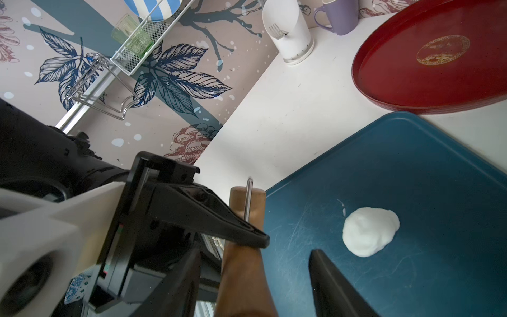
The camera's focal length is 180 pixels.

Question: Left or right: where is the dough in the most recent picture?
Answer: right

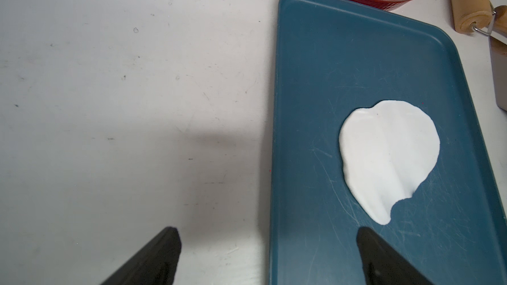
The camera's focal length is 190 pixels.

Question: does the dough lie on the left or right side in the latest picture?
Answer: right

